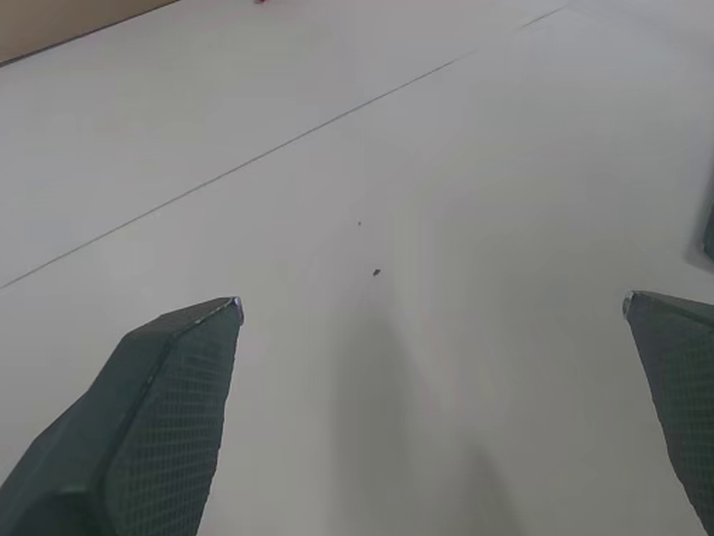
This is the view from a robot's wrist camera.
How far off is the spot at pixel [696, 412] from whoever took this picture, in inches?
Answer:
It's about 3.0 in away.
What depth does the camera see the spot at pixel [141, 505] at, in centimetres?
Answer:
That's 6.1 cm.
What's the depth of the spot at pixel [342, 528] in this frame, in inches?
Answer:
The spot at pixel [342, 528] sits about 5.5 in away.
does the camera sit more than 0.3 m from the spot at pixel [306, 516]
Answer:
No.
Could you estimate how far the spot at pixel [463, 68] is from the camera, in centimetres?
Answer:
Close to 32.8 cm.
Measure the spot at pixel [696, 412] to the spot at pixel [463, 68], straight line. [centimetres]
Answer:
Best guess: 28.8 cm.
